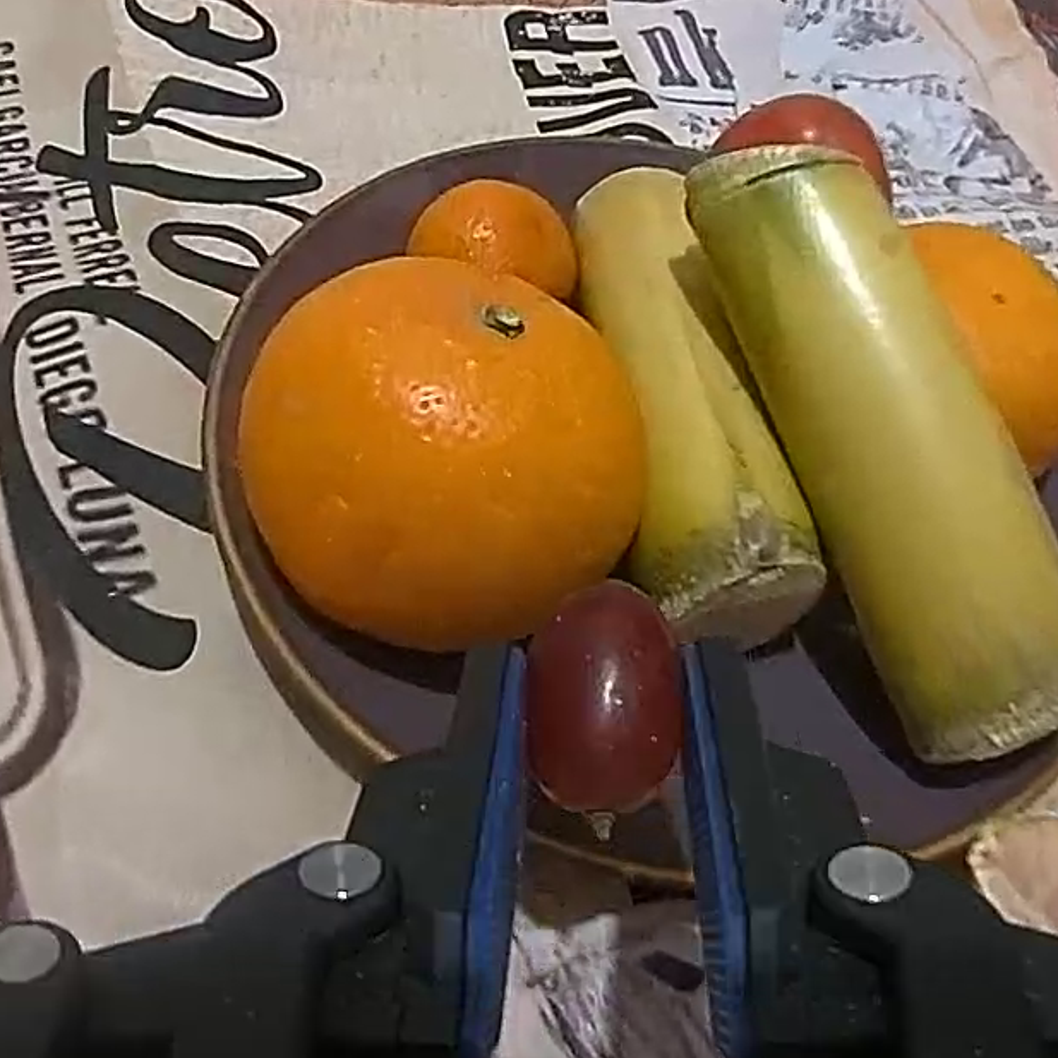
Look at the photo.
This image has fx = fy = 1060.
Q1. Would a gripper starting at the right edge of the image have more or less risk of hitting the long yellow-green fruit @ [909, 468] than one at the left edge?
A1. More.

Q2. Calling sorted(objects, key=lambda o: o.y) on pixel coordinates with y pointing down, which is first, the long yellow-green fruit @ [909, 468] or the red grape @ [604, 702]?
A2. The long yellow-green fruit.

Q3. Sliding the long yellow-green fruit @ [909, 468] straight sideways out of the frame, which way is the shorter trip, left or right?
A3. Right.

